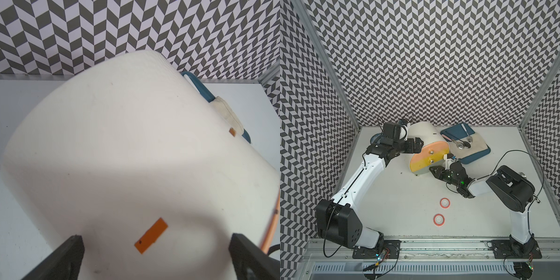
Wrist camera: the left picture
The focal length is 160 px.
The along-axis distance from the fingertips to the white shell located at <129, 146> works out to 0.038 metres.
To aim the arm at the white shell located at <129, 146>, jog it 0.012 metres left and 0.039 metres up.
